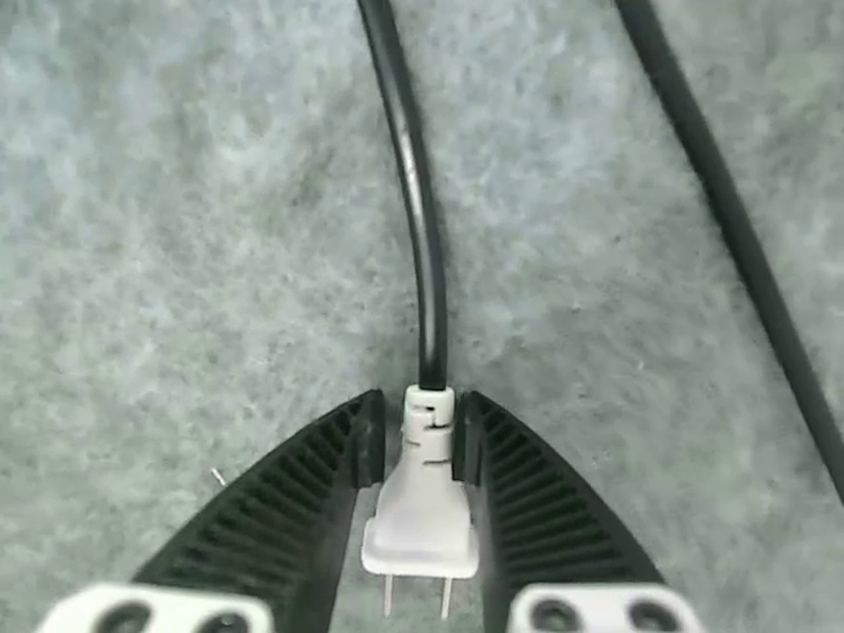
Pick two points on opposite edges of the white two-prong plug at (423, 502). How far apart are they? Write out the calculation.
Actual size ≈ 4.0 cm
Opposite edges: (418, 576), (432, 390)
Size in pixels = √((432 − 418)² + (576 − 390)²) = 187 px
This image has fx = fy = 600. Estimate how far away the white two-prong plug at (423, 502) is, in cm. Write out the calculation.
Distance = focal length × actual size / size in pixels = 600 × 4.0 / 187 = 12.8 cm
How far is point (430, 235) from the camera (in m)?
0.122
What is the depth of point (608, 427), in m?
0.143
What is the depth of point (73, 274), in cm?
12.0
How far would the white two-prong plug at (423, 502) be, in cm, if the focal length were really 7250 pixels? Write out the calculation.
Distance = focal length × actual size / size in pixels = 7250 × 4.0 / 187 = 155.1 cm
